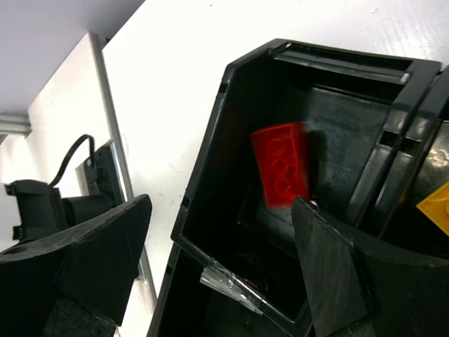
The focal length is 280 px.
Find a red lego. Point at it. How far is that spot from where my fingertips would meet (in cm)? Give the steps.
Where the fingertips would meet: pixel (219, 201), depth ≈ 14.9 cm
Red lego: pixel (282, 165), depth ≈ 21.4 cm
Ahead = object depth - fingertip depth = 21.4 - 14.9 = 6.5 cm
Right of the fingertips ≈ 4.6 cm
Down from the fingertips ≈ -2.0 cm
Straight-line distance = √(ahead² + right² + down²) = √(6.5² + 4.6² + (-2.0)²) = 8.2 cm
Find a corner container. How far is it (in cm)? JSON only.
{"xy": [210, 133], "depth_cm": 20.0}
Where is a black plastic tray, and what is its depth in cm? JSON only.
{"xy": [228, 141], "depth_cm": 21.4}
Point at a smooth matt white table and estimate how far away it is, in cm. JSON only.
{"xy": [182, 70], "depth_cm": 33.3}
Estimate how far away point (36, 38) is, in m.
0.441
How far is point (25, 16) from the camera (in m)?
0.400
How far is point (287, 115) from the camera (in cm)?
24.5
